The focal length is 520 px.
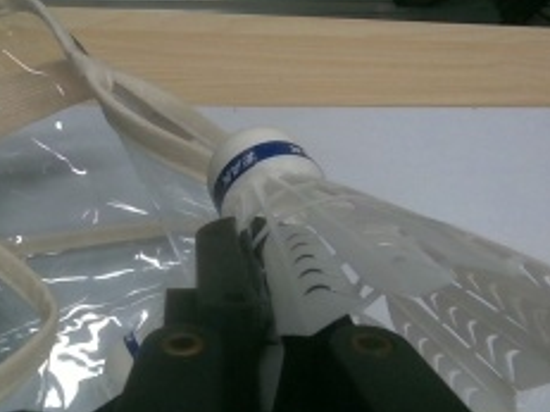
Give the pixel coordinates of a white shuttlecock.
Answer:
(355,244)

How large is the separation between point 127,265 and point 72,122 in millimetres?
102

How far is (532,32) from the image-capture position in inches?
21.34

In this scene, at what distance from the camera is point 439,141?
0.42 m

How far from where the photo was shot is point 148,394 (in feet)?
0.20

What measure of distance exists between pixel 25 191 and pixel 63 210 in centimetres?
2.6

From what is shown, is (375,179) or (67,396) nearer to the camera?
(67,396)

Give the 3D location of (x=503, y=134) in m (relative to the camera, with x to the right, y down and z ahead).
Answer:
(0.177, -0.055, 0.443)

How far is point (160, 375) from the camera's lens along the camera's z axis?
0.06 meters

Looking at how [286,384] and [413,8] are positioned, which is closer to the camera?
[286,384]

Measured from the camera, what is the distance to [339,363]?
71mm

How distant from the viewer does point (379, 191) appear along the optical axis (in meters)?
0.38

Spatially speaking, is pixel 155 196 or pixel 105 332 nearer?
pixel 105 332

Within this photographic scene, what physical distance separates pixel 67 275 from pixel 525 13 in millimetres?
1599

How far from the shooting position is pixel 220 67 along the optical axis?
1.312 feet

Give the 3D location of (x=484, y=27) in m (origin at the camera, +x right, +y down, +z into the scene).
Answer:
(0.190, -0.165, 0.522)

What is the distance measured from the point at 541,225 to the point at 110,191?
0.32 meters

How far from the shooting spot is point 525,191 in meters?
0.43
